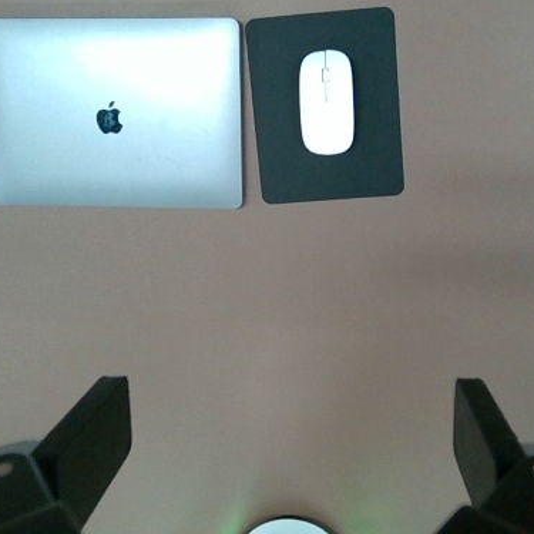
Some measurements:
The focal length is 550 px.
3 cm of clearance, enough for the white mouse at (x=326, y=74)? no
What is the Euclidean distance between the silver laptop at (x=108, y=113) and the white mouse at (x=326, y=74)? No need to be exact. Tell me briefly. It's about 25 cm.
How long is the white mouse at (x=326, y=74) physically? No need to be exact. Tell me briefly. Probably 11 cm.
